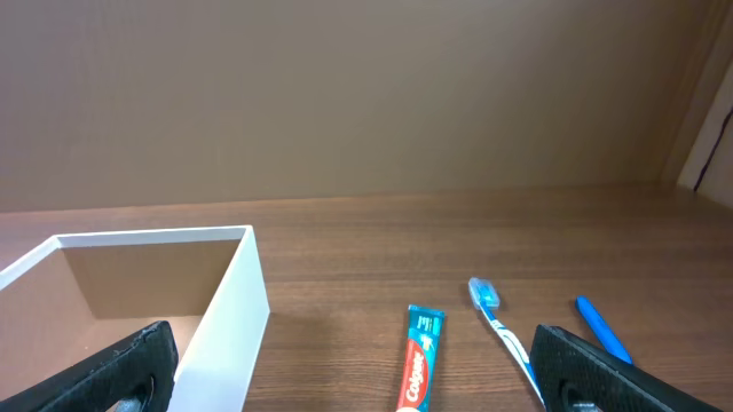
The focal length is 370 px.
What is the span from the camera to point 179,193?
62.5cm

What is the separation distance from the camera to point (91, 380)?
2.55 inches

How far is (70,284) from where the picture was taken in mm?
341

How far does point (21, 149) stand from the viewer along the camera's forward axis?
58.3 centimetres

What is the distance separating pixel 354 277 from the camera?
427mm

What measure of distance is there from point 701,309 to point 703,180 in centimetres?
34.8

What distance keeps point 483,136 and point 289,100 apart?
31.0 centimetres

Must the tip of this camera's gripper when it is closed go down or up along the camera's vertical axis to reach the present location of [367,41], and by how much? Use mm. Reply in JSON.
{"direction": "up", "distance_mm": 265}

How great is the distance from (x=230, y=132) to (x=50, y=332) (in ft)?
1.15

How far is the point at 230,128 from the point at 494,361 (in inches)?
18.97

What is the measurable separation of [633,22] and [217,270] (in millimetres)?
636

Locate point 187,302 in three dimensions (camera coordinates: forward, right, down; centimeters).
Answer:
(37.2, -17.7, 9.9)

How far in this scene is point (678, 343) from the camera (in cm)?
32.1

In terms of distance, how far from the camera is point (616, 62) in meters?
0.55

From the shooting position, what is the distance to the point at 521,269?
1.402 ft

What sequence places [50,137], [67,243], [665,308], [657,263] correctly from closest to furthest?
1. [67,243]
2. [665,308]
3. [657,263]
4. [50,137]

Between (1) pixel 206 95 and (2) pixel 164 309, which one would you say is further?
(1) pixel 206 95

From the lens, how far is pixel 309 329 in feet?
1.17

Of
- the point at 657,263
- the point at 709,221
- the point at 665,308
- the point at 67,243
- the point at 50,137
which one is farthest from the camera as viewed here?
the point at 50,137

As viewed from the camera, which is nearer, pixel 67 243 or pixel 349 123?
pixel 67 243

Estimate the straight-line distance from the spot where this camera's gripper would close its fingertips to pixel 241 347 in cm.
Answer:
23.6

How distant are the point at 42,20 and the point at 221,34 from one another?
0.24 meters

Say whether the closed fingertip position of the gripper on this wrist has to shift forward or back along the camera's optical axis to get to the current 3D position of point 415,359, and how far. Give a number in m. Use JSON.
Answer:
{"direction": "forward", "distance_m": 0.200}

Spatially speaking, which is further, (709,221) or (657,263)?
(709,221)

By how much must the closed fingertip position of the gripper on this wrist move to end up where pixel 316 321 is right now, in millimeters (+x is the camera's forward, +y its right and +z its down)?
(271, -45, 80)

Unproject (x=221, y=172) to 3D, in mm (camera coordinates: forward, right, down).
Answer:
(610, -232, -53)

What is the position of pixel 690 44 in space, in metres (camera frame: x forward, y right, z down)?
(0.537, 0.476, -0.234)
